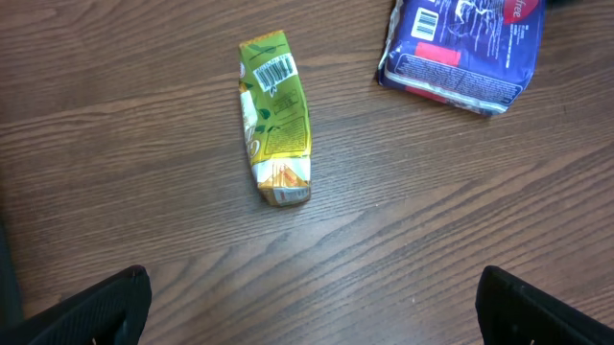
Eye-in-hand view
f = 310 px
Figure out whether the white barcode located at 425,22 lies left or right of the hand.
The white barcode located at 425,22? right.
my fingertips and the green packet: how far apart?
17.0 centimetres in a straight line.
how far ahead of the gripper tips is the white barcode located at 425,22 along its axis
Estimated 23.9 centimetres.
